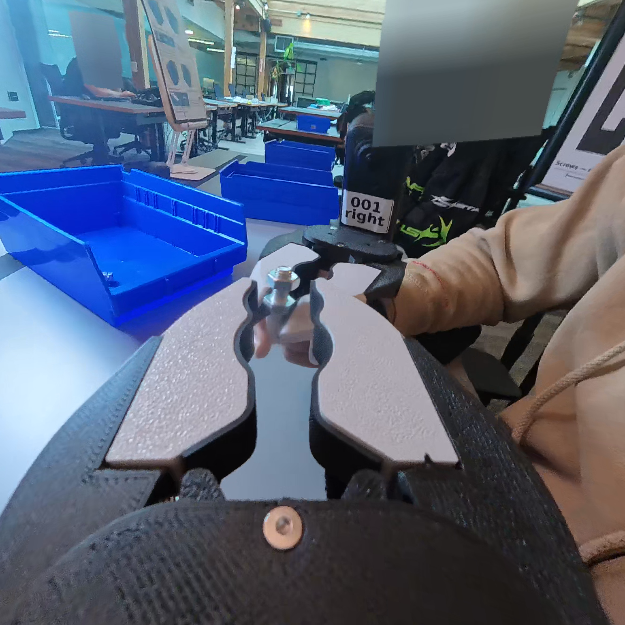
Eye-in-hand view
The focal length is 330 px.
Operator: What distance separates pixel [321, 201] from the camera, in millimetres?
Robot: around 764 mm
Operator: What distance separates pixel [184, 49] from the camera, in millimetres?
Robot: around 1019 mm
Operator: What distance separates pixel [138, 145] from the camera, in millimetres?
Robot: around 4196 mm
